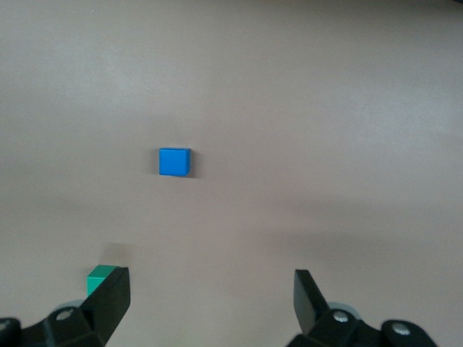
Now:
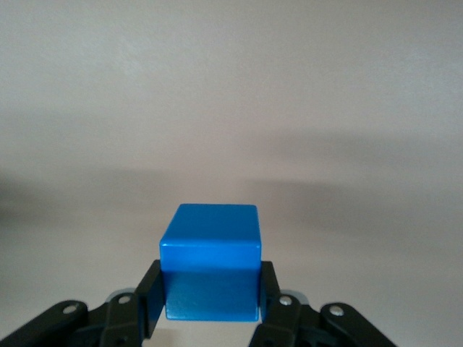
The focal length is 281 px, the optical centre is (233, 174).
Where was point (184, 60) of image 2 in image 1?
[144, 58]
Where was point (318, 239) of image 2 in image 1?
[225, 176]
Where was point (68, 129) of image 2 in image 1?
[66, 96]
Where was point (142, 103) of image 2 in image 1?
[116, 82]
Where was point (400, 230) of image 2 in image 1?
[276, 171]
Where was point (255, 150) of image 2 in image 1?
[184, 115]
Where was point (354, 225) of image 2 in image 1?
[247, 167]
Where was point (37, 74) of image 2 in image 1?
[50, 60]
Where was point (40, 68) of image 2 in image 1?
[53, 56]
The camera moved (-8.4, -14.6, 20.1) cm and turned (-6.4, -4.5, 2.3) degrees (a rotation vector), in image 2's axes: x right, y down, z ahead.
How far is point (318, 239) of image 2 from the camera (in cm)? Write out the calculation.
Match in image 1: (225, 176)
Lens distortion: small
Corrected for the turn = (225, 176) rotated by (6.4, 4.5, -2.3) degrees = (247, 144)
Shift in y = 144 - 239 = -95 px
Pixels from centre = 144 - 174 = -30 px
Depth = (focal length * move down - pixels from centre * move ahead) / shift = (281 * (-14.6) - (-30) * 20.1) / (-95) = (-4102.6 - (-603)) / (-95) = -3499.6 / (-95) = 36.8 cm
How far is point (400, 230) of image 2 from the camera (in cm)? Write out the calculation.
Match in image 1: (276, 171)
Lens distortion: small
Corrected for the turn = (276, 171) rotated by (6.4, 4.5, -2.3) degrees = (299, 137)
Shift in x = 299 - 400 = -101 px
Pixels from centre = 299 - 233 = 66 px
Depth = (focal length * move right - pixels from centre * move ahead) / shift = (281 * (-8.4) - 66 * 20.1) / (-101) = (-2360.4 - 1326.6) / (-101) = -3687 / (-101) = 36.5 cm
